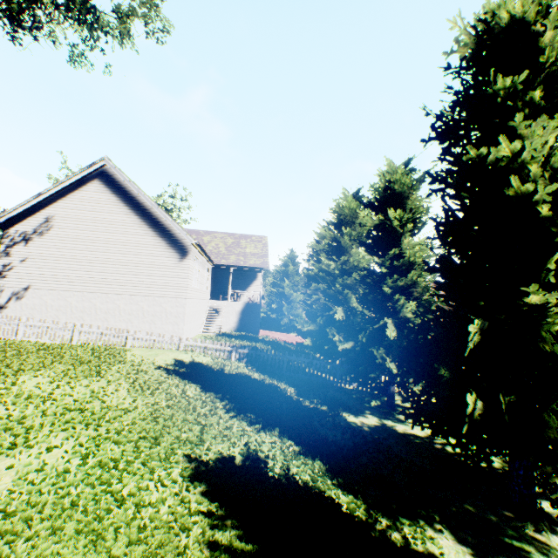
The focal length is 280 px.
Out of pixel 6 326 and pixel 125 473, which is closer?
pixel 125 473

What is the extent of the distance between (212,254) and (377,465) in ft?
77.6

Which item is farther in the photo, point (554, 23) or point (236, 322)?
point (236, 322)

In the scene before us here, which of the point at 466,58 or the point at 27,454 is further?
the point at 466,58

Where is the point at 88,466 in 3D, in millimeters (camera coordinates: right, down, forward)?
(-3222, 3178, 4719)

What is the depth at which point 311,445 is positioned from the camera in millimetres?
7445

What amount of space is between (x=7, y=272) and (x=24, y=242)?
1839 mm

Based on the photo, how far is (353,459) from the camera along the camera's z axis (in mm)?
7285

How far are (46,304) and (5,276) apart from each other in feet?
8.69

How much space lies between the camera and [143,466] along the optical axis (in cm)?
505

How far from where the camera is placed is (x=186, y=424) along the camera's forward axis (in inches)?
268

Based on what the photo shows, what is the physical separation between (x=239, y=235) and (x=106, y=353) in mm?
21557

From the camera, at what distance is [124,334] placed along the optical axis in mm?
14062

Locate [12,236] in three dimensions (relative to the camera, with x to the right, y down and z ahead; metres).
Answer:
(-14.85, -2.36, 15.55)

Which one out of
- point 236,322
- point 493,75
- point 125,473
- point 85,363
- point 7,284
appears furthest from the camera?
point 236,322

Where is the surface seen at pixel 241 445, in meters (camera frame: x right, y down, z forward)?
(-0.88, 3.85, 6.44)

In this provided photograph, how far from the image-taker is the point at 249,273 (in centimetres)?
2950

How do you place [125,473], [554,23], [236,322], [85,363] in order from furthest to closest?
1. [236,322]
2. [85,363]
3. [554,23]
4. [125,473]

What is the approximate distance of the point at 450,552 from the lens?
469cm

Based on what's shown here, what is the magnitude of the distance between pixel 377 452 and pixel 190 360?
28.3 feet

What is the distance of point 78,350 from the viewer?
12570mm

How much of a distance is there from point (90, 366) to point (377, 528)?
389 inches

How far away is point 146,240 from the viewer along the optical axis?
53.9 ft
